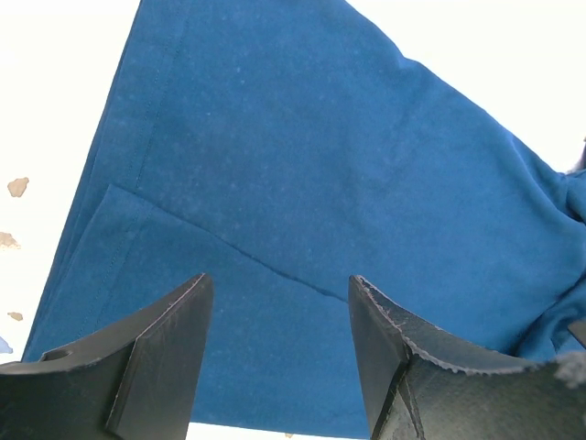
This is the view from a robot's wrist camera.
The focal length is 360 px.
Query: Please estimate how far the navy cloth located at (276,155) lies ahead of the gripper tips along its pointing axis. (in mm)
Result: Still 116 millimeters.
